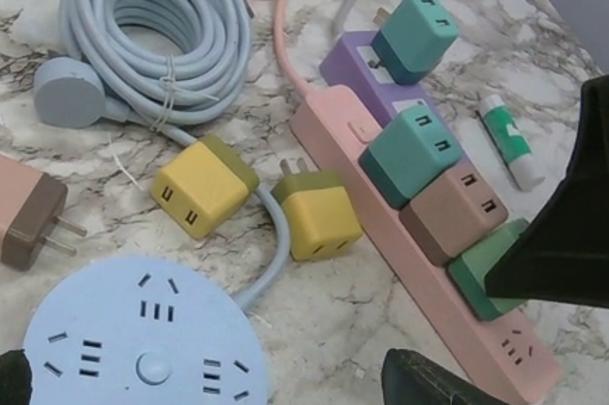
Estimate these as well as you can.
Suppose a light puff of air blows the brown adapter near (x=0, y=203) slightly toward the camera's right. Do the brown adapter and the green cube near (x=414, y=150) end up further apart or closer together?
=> Closer together
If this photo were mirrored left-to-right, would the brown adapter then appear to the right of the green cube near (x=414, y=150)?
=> Yes
